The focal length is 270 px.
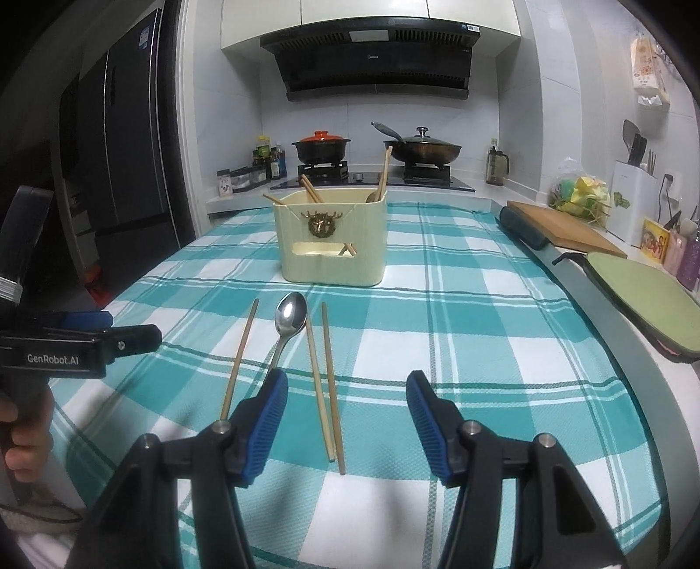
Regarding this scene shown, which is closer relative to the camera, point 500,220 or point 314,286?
point 314,286

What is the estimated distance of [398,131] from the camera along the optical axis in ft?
3.682

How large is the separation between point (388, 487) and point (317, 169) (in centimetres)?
110.4

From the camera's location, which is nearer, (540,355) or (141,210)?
(540,355)

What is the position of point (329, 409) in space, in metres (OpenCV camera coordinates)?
(-0.014, 0.091, 0.219)

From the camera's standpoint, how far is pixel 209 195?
90.4cm

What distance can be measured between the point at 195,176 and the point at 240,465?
104.3cm

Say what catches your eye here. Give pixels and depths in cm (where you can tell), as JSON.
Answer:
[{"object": "cream utensil box", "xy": [333, 239], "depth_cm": 36.0}, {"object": "metal spoon", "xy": [287, 326], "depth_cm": 30.6}, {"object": "red-lidded pot", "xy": [322, 147], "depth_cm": 93.9}, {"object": "wooden cutting board", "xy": [565, 228], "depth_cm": 41.0}, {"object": "green mat", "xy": [643, 302]}, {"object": "single wooden chopstick", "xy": [239, 357], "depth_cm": 27.5}]

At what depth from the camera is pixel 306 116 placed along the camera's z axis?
1.145 m

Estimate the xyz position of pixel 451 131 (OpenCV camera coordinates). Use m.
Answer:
(0.523, -0.847, 1.061)

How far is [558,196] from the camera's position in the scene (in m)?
0.636

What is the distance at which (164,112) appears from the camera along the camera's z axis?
628 mm

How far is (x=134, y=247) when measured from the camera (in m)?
1.007

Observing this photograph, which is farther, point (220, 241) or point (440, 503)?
point (220, 241)

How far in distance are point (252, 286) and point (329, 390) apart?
0.247 metres

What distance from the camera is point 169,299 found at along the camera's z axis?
1.294 feet

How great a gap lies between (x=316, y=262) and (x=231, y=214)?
2.336 feet

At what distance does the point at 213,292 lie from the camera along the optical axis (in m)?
0.401
